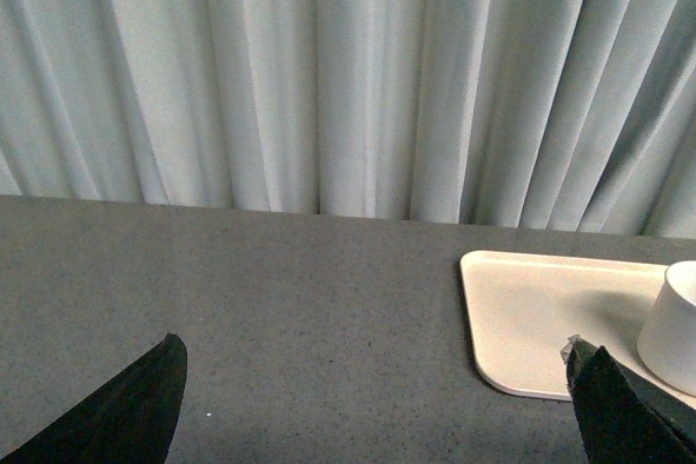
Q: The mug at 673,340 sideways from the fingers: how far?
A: right: 27.4 cm
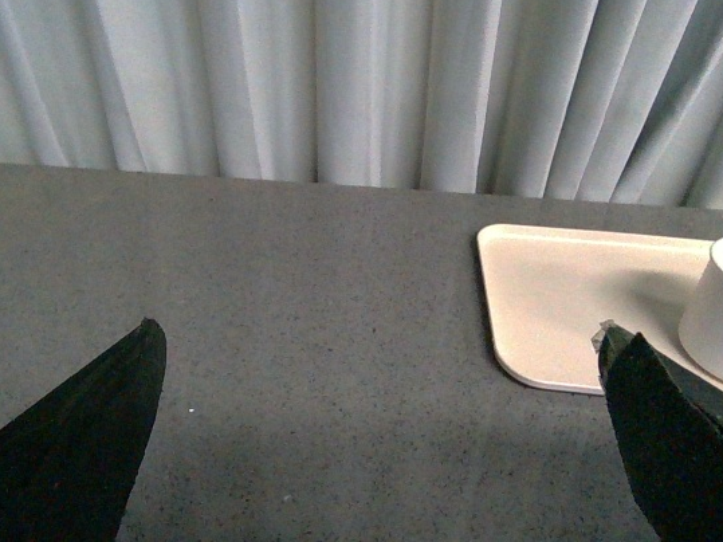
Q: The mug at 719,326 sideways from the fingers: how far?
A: right: 27.5 cm
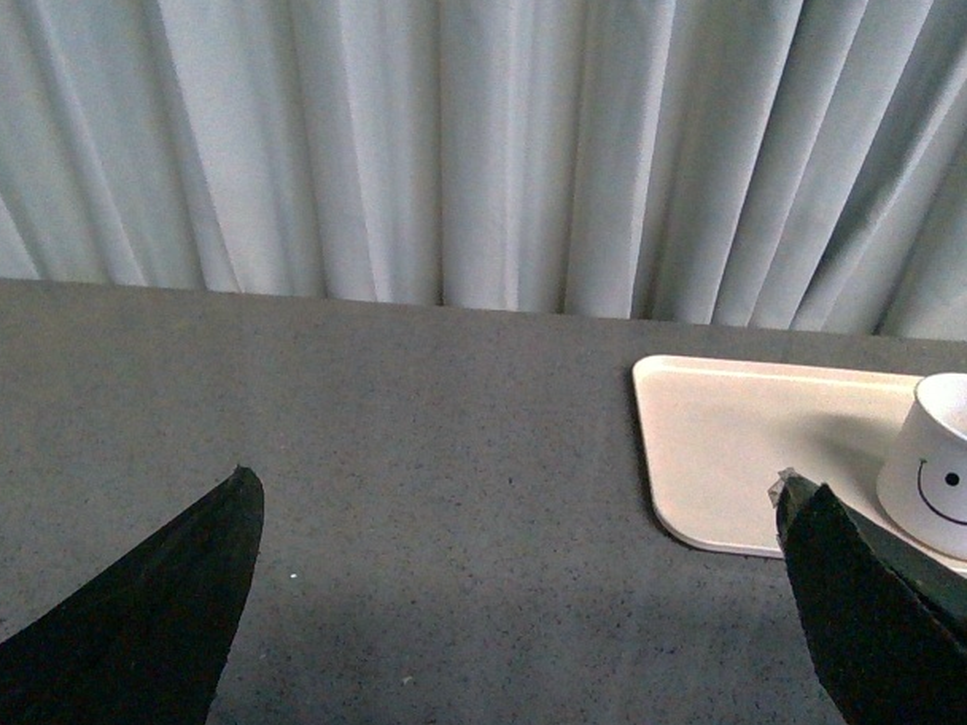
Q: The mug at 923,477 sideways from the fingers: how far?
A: right: 27.5 cm
